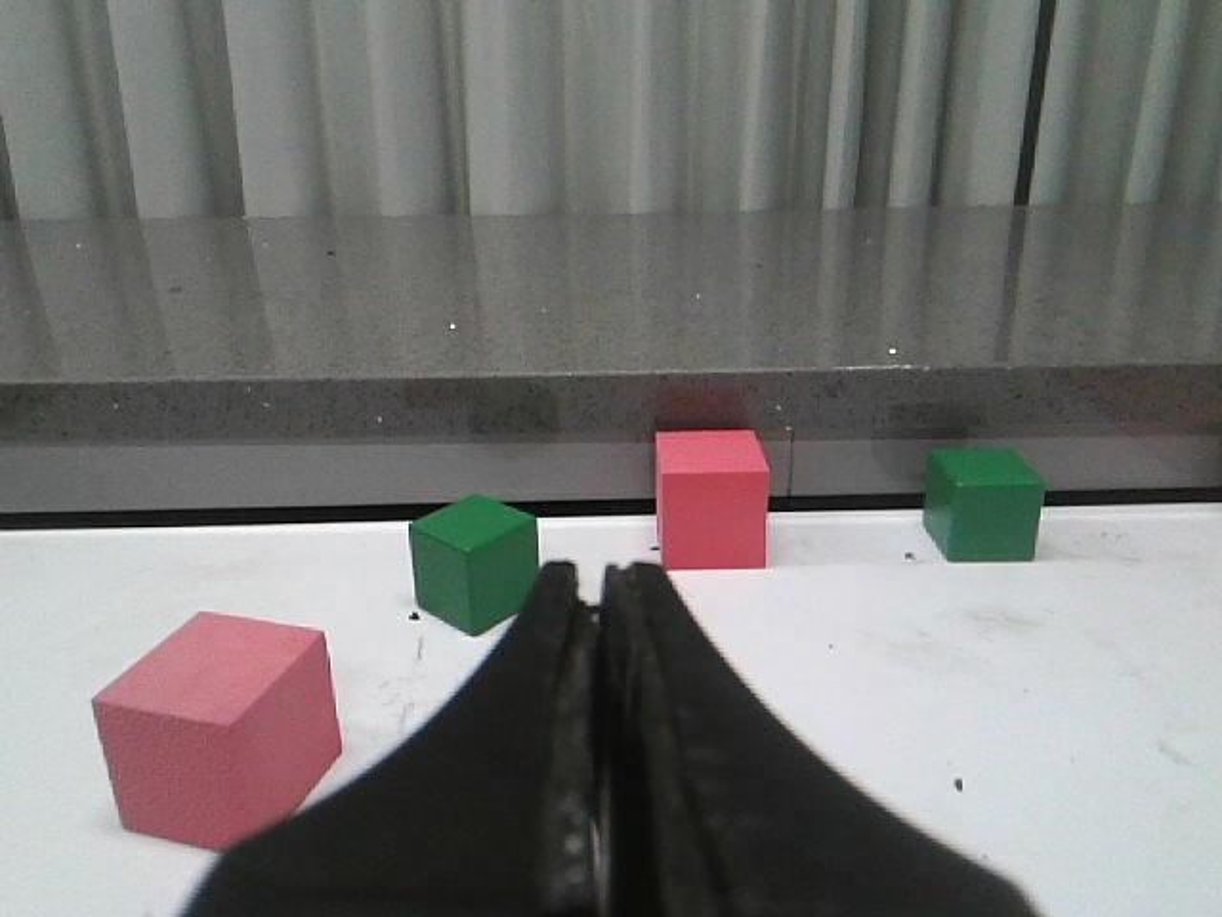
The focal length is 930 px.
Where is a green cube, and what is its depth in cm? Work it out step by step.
Position in the image: (478, 545)
Opposite edges: (469, 497), (483, 630)
Size in the image = √((483 - 469)² + (630 - 497)²) = 134 px
Actual size ≈ 7.1 cm
Distance from the camera = focal length · actual size / size in the image = 930 · 7.1 / 134 = 49.3 cm
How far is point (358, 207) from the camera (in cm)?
118.2
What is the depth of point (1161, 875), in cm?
32.8
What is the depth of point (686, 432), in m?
0.56
